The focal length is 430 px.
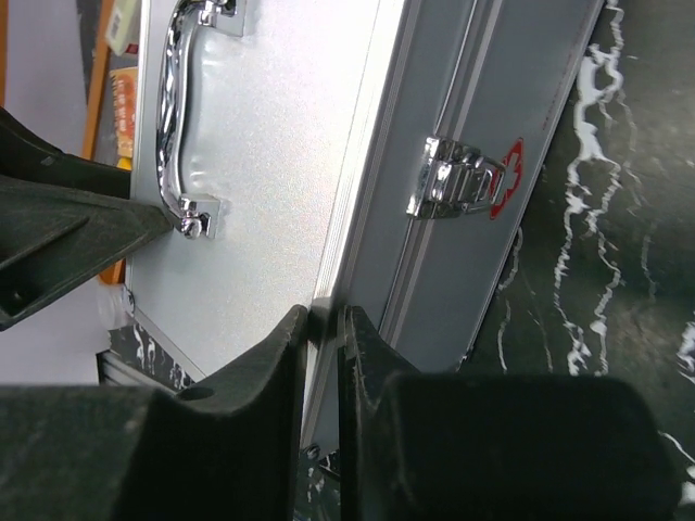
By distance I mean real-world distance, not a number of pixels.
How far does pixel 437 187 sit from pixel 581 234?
0.132 metres

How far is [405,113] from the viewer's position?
12.5cm

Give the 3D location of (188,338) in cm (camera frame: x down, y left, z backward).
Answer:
(3.6, 7.7, -20.6)

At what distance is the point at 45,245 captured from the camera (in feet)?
0.617

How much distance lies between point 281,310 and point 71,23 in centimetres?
71.2

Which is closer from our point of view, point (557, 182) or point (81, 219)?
point (81, 219)

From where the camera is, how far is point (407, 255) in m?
0.159

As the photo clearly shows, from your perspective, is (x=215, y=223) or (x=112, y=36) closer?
(x=215, y=223)

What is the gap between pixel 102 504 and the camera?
2.8cm

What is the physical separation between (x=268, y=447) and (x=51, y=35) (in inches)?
30.31

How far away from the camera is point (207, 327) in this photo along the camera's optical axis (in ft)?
0.628

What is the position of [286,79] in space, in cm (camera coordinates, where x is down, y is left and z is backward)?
(-6.0, 2.0, -13.9)

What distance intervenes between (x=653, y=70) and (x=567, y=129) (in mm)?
44

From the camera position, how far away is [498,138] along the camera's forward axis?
0.566 feet

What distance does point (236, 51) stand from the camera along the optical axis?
154 mm

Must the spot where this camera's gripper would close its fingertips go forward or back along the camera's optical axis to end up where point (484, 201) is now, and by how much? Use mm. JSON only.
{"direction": "forward", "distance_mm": 33}

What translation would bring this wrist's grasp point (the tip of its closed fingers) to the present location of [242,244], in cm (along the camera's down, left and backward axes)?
(-2.4, 3.3, -1.6)

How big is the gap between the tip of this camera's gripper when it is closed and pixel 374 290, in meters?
0.019

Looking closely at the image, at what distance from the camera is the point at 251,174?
0.515ft

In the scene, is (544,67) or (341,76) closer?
(341,76)

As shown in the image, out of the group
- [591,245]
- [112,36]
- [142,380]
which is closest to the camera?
[591,245]

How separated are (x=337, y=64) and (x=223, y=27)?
0.055 m

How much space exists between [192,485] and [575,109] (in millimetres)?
253

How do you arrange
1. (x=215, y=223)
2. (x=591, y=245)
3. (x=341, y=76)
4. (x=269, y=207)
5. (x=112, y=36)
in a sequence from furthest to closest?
(x=112, y=36)
(x=591, y=245)
(x=215, y=223)
(x=269, y=207)
(x=341, y=76)

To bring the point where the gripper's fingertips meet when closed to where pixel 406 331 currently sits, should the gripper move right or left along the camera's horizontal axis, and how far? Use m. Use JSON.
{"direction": "right", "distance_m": 0.034}

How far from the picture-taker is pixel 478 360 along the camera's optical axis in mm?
282

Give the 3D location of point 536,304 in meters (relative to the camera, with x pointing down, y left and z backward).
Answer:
(0.024, -0.112, -0.253)
